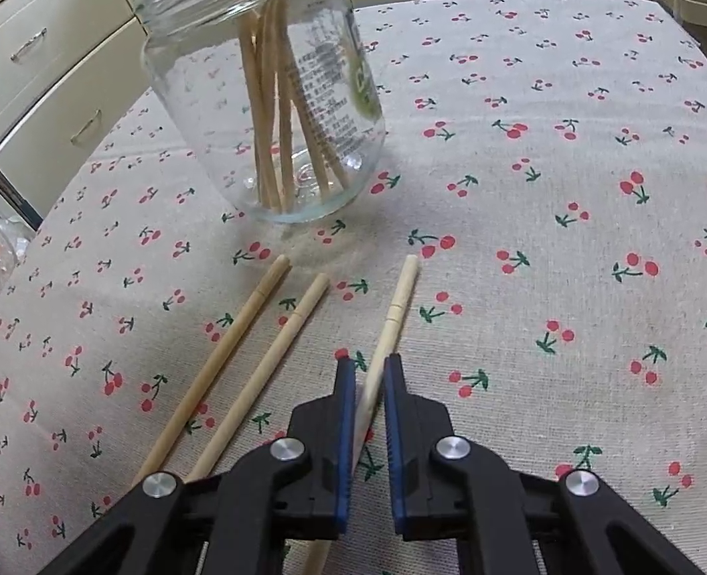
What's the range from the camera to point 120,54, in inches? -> about 40.4 inches
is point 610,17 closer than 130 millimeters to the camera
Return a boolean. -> false
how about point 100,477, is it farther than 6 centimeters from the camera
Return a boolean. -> true
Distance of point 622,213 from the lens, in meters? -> about 0.136 meters
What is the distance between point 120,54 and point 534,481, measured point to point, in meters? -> about 1.473 meters
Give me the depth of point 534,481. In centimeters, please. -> about 7.2 centimeters
